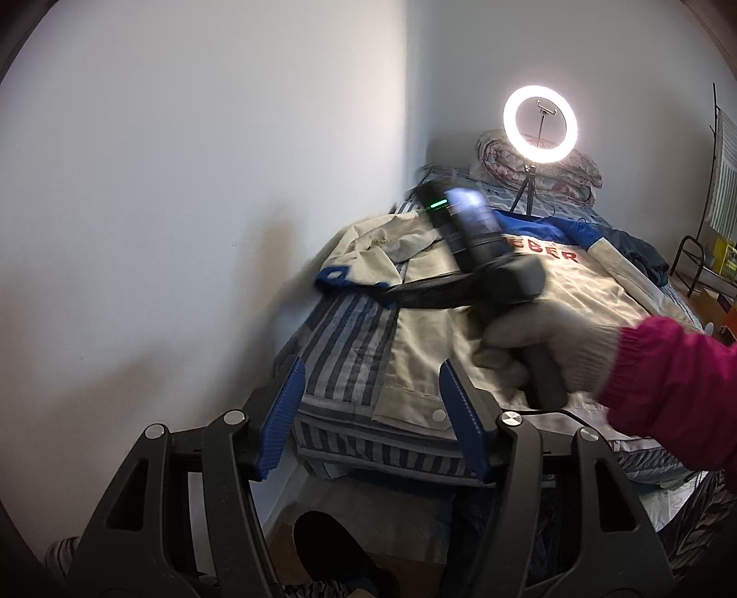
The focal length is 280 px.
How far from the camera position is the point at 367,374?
0.334 m

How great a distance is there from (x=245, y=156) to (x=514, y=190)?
1387 mm

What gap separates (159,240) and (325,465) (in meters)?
0.467

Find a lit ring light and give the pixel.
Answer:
(540, 124)

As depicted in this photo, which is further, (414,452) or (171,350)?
(414,452)

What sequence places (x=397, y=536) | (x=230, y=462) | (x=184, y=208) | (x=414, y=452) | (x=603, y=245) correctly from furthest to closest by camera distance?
(x=603, y=245)
(x=397, y=536)
(x=414, y=452)
(x=184, y=208)
(x=230, y=462)

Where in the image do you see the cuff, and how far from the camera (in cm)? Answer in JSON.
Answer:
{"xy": [336, 276], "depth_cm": 43.2}

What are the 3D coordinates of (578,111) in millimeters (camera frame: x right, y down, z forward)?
(1360, -1182, 1163)

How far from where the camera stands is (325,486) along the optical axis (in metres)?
0.466

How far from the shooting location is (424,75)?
90.5 centimetres

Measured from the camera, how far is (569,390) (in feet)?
0.559

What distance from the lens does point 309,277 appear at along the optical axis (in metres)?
0.410

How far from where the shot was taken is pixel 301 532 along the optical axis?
0.344 m

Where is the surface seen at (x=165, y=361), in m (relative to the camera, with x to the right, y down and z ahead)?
(-0.164, 0.055, 0.180)

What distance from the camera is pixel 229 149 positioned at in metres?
0.199

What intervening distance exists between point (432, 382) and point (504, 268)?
0.174 m

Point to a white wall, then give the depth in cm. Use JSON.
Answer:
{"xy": [184, 230], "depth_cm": 18.0}

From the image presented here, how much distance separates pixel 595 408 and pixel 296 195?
1.526ft

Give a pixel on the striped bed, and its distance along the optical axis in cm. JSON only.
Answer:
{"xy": [350, 341], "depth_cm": 38.3}

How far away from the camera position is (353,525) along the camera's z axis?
402 millimetres

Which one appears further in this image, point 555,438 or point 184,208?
point 184,208

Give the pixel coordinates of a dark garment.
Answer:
[640,253]

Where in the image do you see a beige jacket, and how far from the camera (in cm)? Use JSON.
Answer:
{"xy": [577, 287], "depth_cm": 47.2}
